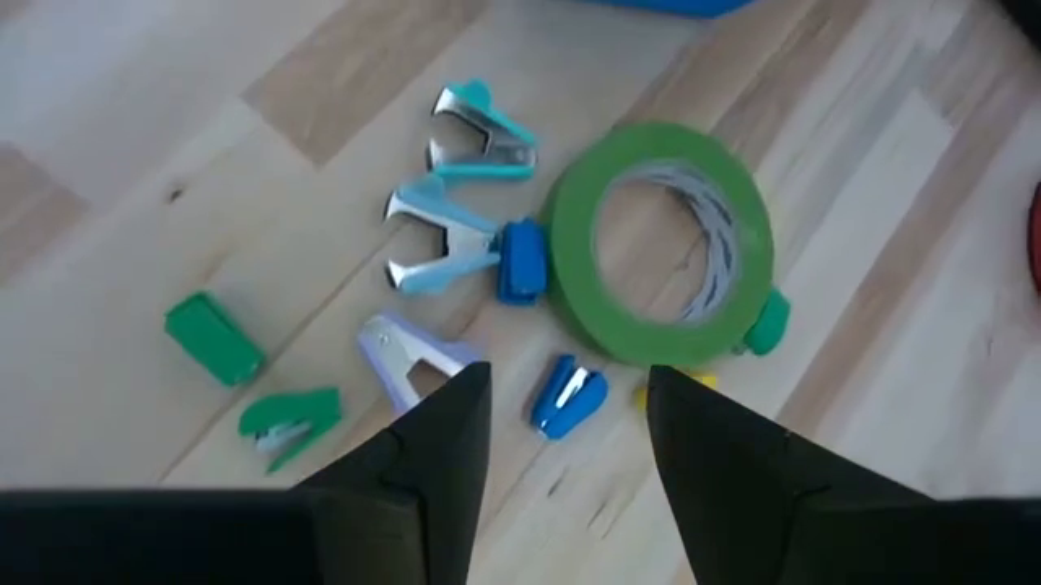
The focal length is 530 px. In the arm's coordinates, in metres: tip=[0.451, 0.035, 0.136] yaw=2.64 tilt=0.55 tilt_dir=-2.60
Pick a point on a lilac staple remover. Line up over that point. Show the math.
Lilac staple remover: pixel (415, 353)
Going straight down, the gripper lands at: (454, 366)
Gap right in the picture ~ -0.019 m
Gap up in the picture ~ 0.006 m
Picture right, in the arm's axes = (cos(yaw), sin(yaw)) = (cos(2.64), sin(2.64)) = (-0.877, 0.481)
Picture up, in the arm's axes = (-sin(yaw), cos(yaw)) = (-0.481, -0.877)
Move = gap right * picture right + gap up * picture up = -0.019 * (-0.877, 0.481) + 0.006 * (-0.481, -0.877) = (0.014, -0.014) m
Target = tip + move = (0.451, 0.035) + (0.014, -0.014) = (0.465, 0.021) m
Length of the move = sqrt(0.014**2 + (-0.014)**2) = 0.01980 m
Lined up before moving (within 0.02 m)? 0.01980 < 0.02, so yes
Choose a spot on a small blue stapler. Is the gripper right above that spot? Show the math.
Small blue stapler: pixel (568, 395)
Going straight down, the gripper lands at: (454, 366)
Gap right in the picture ~ 0.052 m
Gap up in the picture ~ -0.013 m
Picture right, in the arm's axes = (cos(yaw), sin(yaw)) = (cos(2.64), sin(2.64)) = (-0.877, 0.481)
Picture up, in the arm's axes = (-sin(yaw), cos(yaw)) = (-0.481, -0.877)
Move = gap right * picture right + gap up * picture up = 0.052 * (-0.877, 0.481) + (-0.013) * (-0.481, -0.877) = (-0.039, 0.036) m
Target = tip + move = (0.451, 0.035) + (-0.039, 0.036) = (0.412, 0.071) m
Length of the move = sqrt((-0.039)**2 + 0.036**2) = 0.053 m
Lined up (within 0.02 m)? 0.053 >= 0.02, so no
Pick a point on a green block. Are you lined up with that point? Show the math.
Green block: pixel (213, 338)
Going straight down, the gripper lands at: (454, 366)
Gap right in the picture ~ -0.097 m
Gap up in the picture ~ 0.012 m
Picture right, in the arm's axes = (cos(yaw), sin(yaw)) = (cos(2.64), sin(2.64)) = (-0.877, 0.481)
Picture up, in the arm's axes = (-sin(yaw), cos(yaw)) = (-0.481, -0.877)
Move = gap right * picture right + gap up * picture up = -0.097 * (-0.877, 0.481) + 0.012 * (-0.481, -0.877) = (0.079, -0.057) m
Target = tip + move = (0.451, 0.035) + (0.079, -0.057) = (0.530, -0.022) m
Length of the move = sqrt(0.079**2 + (-0.057)**2) = 0.097 m
Lined up (within 0.02 m)? 0.097 >= 0.02, so no
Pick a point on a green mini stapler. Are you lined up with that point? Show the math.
Green mini stapler: pixel (291, 423)
Going straight down, the gripper lands at: (454, 366)
Gap right in the picture ~ -0.069 m
Gap up in the picture ~ -0.022 m
Picture right, in the arm's axes = (cos(yaw), sin(yaw)) = (cos(2.64), sin(2.64)) = (-0.877, 0.481)
Picture up, in the arm's axes = (-sin(yaw), cos(yaw)) = (-0.481, -0.877)
Move = gap right * picture right + gap up * picture up = -0.069 * (-0.877, 0.481) + (-0.022) * (-0.481, -0.877) = (0.071, -0.014) m
Target = tip + move = (0.451, 0.035) + (0.071, -0.014) = (0.522, 0.021) m
Length of the move = sqrt(0.071**2 + (-0.014)**2) = 0.072 m
Lined up (within 0.02 m)? 0.072 >= 0.02, so no
